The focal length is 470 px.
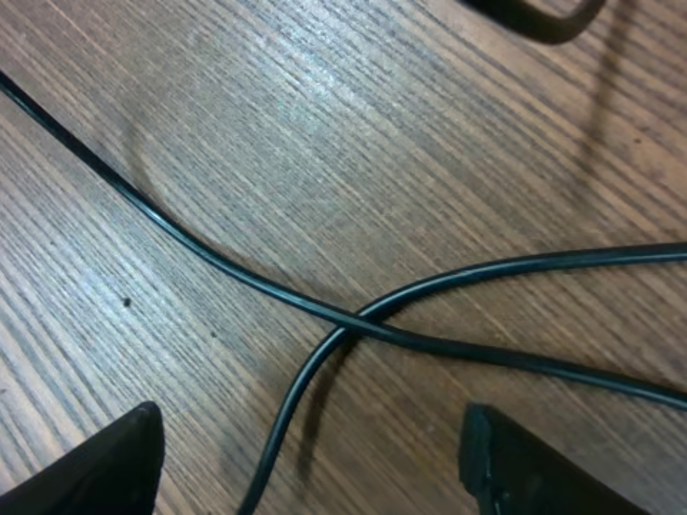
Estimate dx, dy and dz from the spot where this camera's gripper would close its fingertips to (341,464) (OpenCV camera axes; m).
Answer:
(0.005, 0.013, 0.012)

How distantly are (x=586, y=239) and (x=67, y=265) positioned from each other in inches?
5.10

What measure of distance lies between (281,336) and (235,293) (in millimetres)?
16

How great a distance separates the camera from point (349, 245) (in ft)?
0.351

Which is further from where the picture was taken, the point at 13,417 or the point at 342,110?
the point at 13,417

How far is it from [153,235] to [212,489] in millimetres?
67

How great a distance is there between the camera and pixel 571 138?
0.097 m

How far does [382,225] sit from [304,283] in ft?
0.075

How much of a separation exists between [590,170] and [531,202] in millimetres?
13

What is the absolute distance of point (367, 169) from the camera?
106mm

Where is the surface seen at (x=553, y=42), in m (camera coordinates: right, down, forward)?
(0.043, -0.045, 0.098)

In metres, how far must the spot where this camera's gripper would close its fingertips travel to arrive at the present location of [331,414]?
0.013

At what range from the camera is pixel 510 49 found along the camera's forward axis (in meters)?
0.100

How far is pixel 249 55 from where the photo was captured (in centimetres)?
11.3

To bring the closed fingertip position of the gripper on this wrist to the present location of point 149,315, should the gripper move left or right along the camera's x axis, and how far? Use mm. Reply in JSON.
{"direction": "left", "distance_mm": 46}

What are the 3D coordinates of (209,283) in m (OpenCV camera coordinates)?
(-0.034, 0.007, 0.115)

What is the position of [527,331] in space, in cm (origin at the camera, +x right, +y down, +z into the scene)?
(3.8, 1.5, 9.8)

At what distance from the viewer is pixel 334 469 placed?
107mm

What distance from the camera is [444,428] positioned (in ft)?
0.333

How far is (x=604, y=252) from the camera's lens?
0.093 m

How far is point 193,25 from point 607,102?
9.8 cm

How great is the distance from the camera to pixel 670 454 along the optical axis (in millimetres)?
92

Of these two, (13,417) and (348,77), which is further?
(13,417)

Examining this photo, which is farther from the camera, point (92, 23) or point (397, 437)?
point (92, 23)

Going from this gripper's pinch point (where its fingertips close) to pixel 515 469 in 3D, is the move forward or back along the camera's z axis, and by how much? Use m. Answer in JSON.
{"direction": "back", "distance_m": 0.020}
